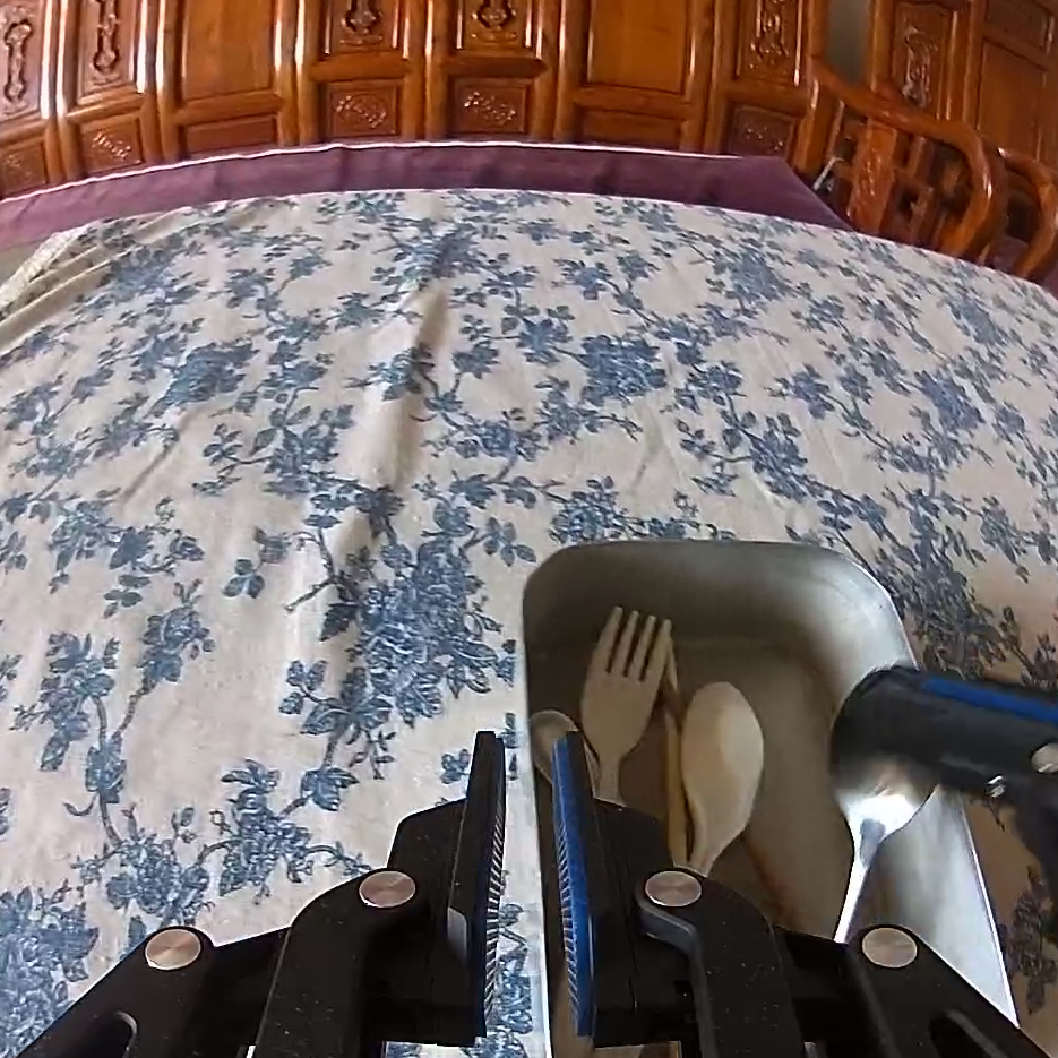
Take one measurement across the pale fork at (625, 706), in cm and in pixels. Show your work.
Actual size ≈ 2.4 cm
Endpoints: (582, 693), (650, 714)
Size in pixels = √((650 - 582)² + (714 - 693)²) = 71 px
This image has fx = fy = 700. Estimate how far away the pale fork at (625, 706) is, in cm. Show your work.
Depth = focal length × actual size / size in pixels = 700 × 2.4 / 71 = 23.7 cm
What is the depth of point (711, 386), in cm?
36.6
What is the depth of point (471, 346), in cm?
37.2
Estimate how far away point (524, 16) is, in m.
0.880
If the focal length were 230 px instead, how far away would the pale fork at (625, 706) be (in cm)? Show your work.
Depth = focal length × actual size / size in pixels = 230 × 2.4 / 71 = 7.8 cm
